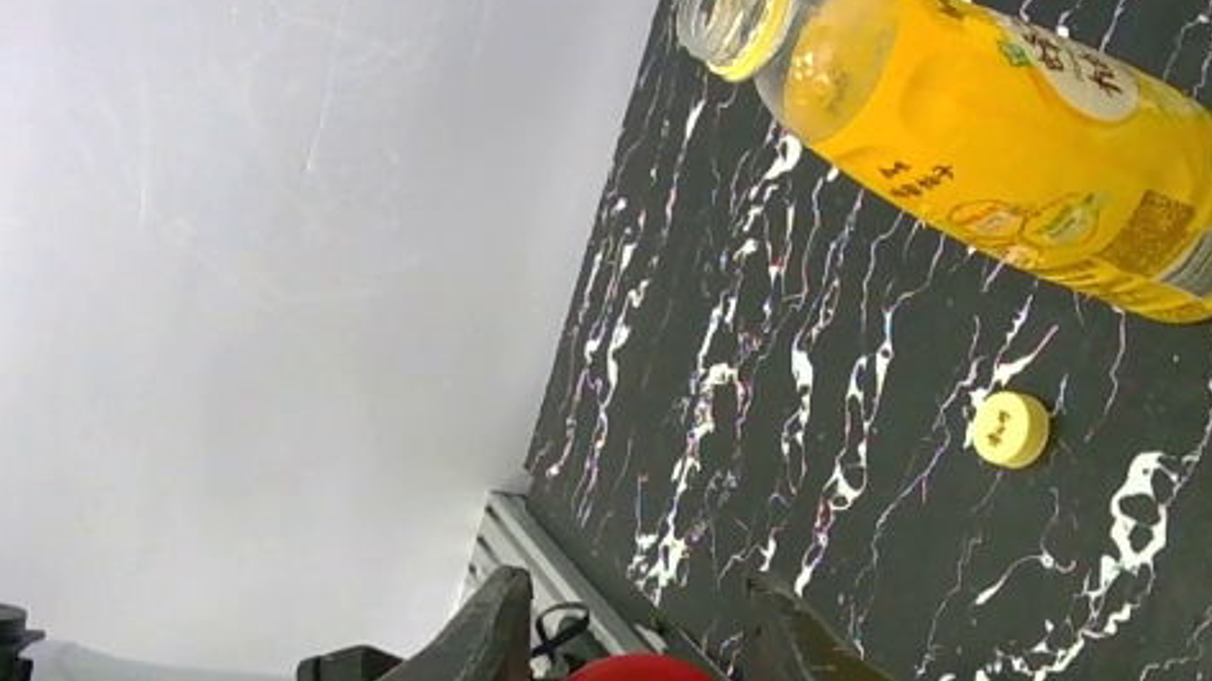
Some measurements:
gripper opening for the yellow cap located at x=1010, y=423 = 3.1 centimetres
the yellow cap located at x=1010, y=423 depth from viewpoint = 40.4 centimetres
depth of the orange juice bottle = 27.0 centimetres
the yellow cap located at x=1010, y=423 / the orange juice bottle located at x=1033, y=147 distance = 15.6 centimetres
